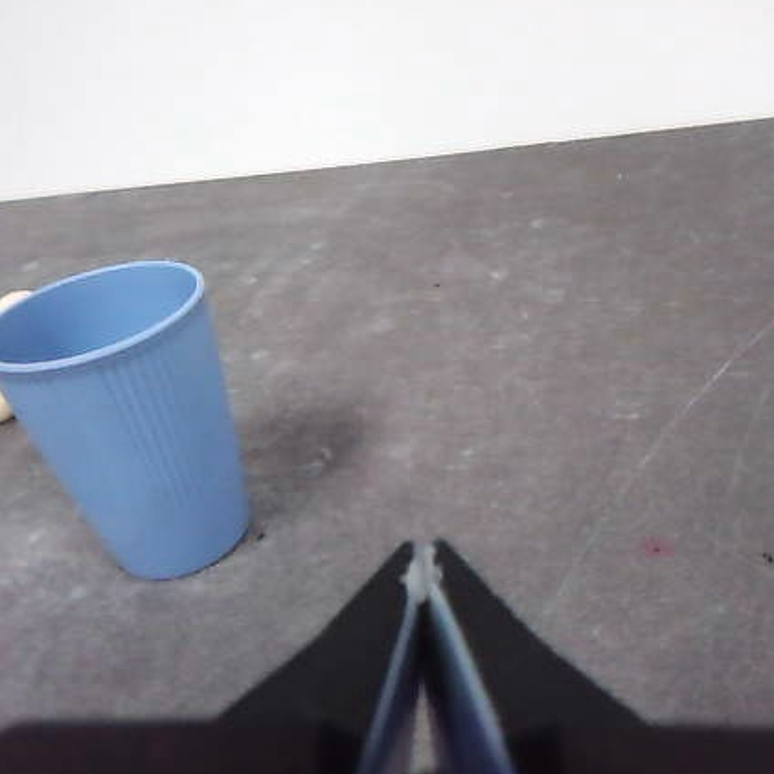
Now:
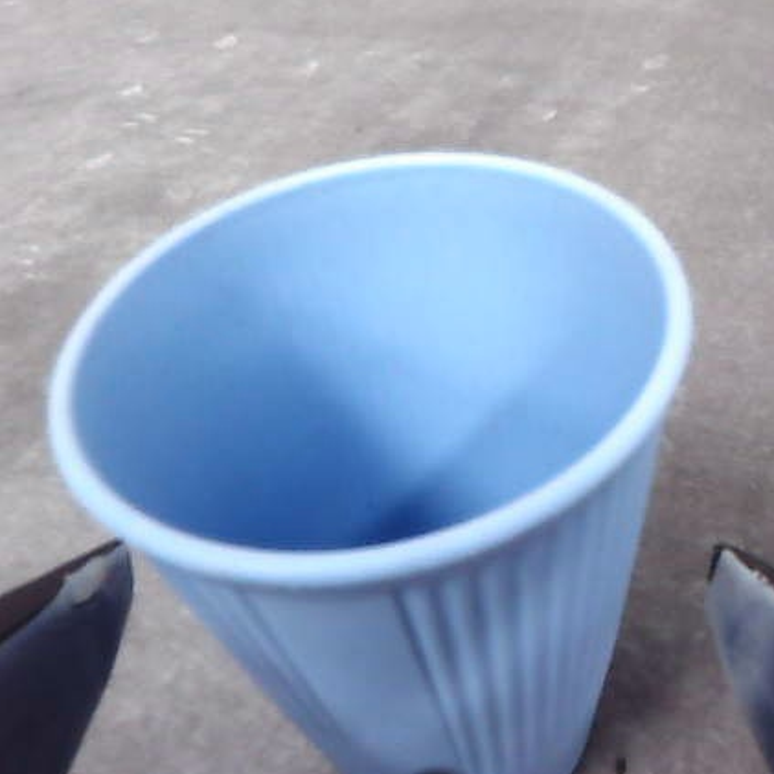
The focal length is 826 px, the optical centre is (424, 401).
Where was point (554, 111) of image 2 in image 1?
[255, 278]
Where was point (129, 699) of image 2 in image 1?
[3, 576]
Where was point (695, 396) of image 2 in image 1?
[317, 394]
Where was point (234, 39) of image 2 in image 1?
[36, 264]
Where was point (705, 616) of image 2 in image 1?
[307, 477]
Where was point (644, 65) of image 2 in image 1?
[311, 247]
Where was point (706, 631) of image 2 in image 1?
[307, 481]
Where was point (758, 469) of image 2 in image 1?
[342, 418]
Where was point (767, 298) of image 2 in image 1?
[360, 349]
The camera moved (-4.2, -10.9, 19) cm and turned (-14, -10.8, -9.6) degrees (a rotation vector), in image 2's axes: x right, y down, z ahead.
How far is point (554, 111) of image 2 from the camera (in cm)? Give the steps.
Match in image 1: (255, 278)
Lens distortion: small
Without the rotation = (255, 278) rotated by (14, 10.8, 9.6) degrees = (448, 49)
Parallax in x = 448 - 554 = -106 px
Pixels from centre = 448 - 424 = 24 px
Depth = (focal length * move right - pixels from centre * move ahead) / parallax = (826 * (-4.2) - 24 * 19) / (-106) = (-3469.2 - 456) / (-106) = -3925.2 / (-106) = 37.0 cm
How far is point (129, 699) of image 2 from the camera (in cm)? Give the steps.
Match in image 1: (3, 576)
Lens distortion: small
Without the rotation = (3, 576) rotated by (14, 10.8, 9.6) degrees = (183, 313)
Parallax in y = 313 - 699 = -386 px
Pixels from centre = 313 - 401 = -88 px
Depth = (focal length * move down - pixels from centre * move ahead) / parallax = (826 * (-10.9) - (-88) * 19) / (-386) = (-9003.4 - (-1672)) / (-386) = -7331.4 / (-386) = 19.0 cm
